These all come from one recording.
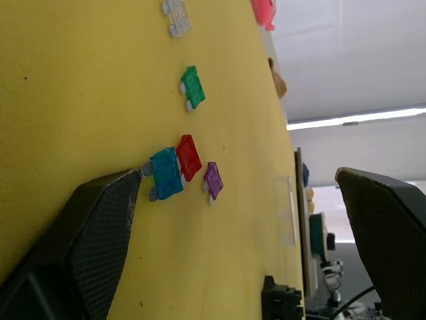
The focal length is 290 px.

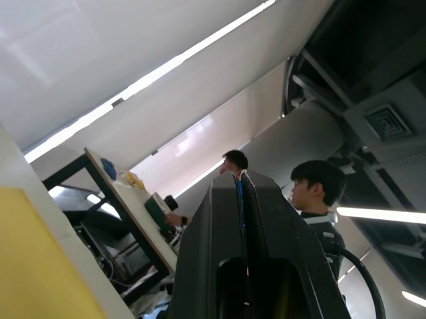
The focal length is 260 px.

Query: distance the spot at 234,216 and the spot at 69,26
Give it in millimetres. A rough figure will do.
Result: 1038mm.
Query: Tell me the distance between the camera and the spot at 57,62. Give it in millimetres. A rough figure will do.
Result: 952mm.
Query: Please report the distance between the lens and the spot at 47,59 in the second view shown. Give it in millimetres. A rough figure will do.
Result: 918mm.
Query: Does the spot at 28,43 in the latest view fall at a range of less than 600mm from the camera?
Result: Nope.
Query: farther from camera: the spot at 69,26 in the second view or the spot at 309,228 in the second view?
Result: The spot at 69,26 in the second view.
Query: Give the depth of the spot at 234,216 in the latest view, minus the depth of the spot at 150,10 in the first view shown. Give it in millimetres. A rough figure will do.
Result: -58mm.
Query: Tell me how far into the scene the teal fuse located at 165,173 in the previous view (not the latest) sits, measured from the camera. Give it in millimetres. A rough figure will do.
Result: 115mm.
